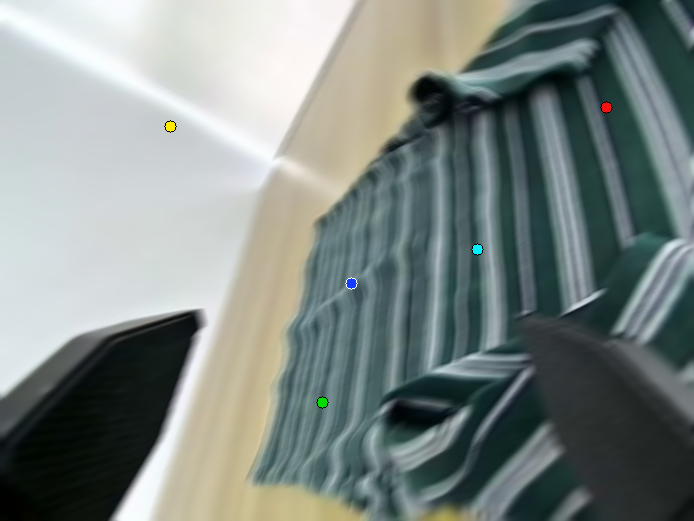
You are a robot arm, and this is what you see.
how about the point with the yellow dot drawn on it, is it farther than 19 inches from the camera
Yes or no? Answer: Yes
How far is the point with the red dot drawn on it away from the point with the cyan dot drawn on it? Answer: 3.2 inches
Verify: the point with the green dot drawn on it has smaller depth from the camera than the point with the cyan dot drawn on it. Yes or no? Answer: No
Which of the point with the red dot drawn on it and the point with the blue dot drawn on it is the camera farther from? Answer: The point with the blue dot drawn on it
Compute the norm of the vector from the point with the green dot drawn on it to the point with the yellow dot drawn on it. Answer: 32.4 inches
